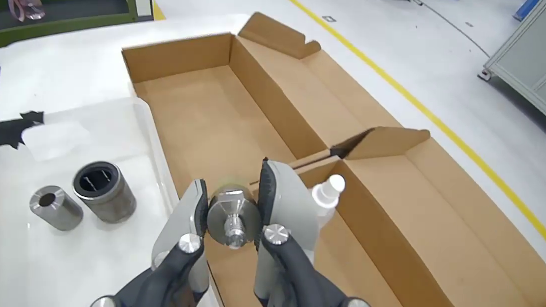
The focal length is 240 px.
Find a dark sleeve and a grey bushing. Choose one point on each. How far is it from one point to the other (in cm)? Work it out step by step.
Dark sleeve: at (103, 194), depth ≈ 25.5 cm
Grey bushing: at (55, 207), depth ≈ 26.2 cm
Offset in the image plane ≈ 6.3 cm
Depth offset = 26.2 - 25.5 = 0.7 cm
Straight-line distance = sqrt(offset in the image plane^2 + depth offset^2) = sqrt(6.3^2 + 0.7^2) = 6.3 cm
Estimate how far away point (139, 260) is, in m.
0.290
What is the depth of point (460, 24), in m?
3.074
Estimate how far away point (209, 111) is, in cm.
43.2
